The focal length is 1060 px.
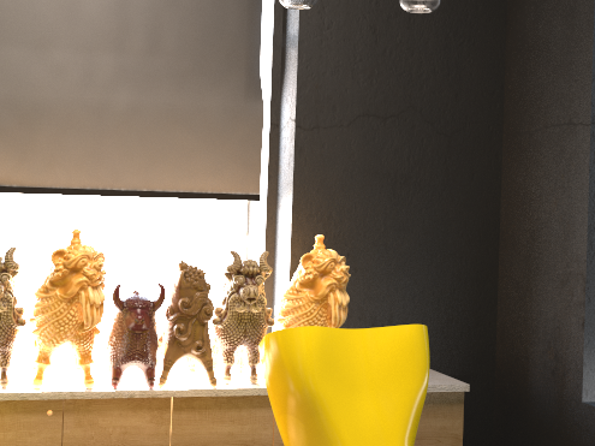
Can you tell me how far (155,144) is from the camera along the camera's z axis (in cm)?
499

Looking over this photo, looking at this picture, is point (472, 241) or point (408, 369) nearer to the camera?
point (408, 369)

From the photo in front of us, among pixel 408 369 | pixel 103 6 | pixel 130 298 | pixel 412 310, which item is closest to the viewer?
pixel 408 369

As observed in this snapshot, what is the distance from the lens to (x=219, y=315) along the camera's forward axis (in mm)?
4576

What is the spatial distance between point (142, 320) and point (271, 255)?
1102 mm

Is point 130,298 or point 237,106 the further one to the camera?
point 237,106

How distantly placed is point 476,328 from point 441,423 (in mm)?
668

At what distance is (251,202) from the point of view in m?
5.42

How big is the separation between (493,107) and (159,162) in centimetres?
170

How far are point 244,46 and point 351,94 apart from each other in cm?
57

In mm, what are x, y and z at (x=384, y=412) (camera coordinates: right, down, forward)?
(310, 692, 4027)

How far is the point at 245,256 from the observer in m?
5.49

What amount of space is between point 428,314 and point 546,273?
0.60 metres

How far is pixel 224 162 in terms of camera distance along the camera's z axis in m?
5.13

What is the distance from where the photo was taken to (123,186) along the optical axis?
4.95 metres

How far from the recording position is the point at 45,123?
479 centimetres

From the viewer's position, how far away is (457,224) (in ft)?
17.6

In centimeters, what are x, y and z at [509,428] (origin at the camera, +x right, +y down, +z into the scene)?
(101, 98, 538)

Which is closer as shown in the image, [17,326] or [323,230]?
[17,326]

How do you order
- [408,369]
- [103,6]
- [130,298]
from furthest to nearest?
1. [103,6]
2. [130,298]
3. [408,369]

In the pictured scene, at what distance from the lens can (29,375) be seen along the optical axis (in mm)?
4526

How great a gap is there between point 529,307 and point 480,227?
459mm

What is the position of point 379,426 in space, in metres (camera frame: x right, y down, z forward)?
(0.29, 0.74, 4.00)
